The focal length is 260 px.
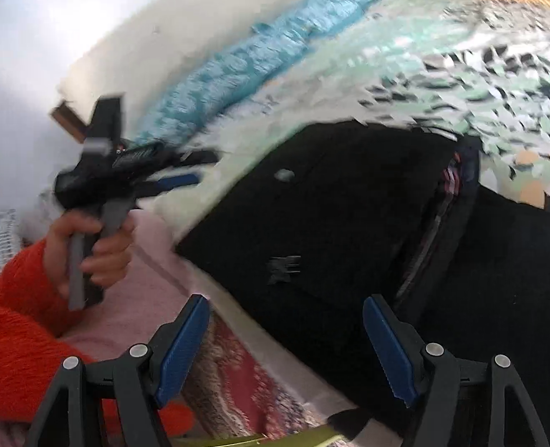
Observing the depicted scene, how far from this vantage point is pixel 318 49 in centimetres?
66.7

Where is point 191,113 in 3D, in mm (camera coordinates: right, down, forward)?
(-250, -328, 688)

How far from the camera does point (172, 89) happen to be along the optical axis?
0.76 meters

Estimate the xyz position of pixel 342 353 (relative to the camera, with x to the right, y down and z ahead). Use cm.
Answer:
(4.5, 8.8, 15.4)

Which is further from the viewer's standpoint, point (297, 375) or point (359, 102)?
point (359, 102)

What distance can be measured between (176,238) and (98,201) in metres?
0.23

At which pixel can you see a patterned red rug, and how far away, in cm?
(247,398), 62.6 cm

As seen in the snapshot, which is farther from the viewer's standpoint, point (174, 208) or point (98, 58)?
point (98, 58)

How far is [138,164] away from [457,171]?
262 millimetres

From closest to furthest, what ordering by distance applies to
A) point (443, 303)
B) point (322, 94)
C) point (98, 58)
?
point (443, 303) → point (322, 94) → point (98, 58)

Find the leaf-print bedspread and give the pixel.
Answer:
[531,82]

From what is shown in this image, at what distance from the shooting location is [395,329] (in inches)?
3.17

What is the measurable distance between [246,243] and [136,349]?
4.92 inches

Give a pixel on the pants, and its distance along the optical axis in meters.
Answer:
[364,244], 0.142 meters

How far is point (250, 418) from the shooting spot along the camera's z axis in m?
0.58

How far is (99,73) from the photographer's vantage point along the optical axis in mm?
668

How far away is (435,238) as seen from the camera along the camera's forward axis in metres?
0.16

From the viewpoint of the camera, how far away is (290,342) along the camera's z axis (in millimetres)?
183

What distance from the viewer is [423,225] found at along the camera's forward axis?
170 mm

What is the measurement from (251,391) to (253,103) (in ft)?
2.66
